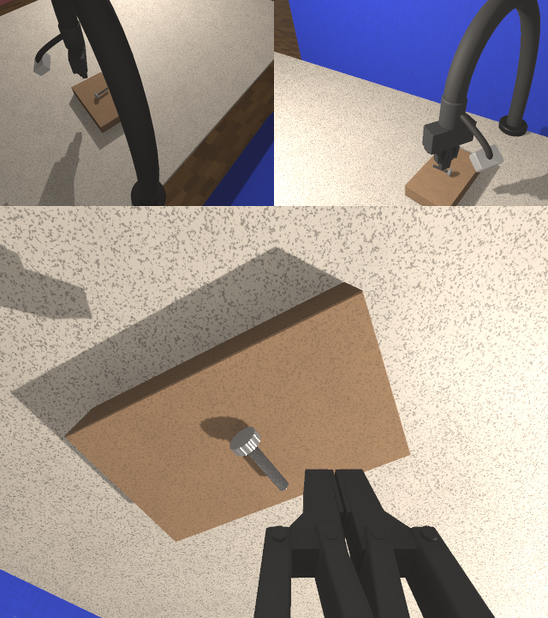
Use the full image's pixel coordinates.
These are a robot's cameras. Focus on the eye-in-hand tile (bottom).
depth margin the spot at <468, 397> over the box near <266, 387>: 5.5 centimeters
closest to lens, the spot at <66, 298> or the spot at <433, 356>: the spot at <66, 298>
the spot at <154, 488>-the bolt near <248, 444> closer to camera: the bolt near <248, 444>
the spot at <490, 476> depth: 27.3 centimeters
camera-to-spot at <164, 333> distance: 19.1 centimeters
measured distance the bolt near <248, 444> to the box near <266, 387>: 3.6 centimeters
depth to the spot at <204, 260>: 17.1 centimeters
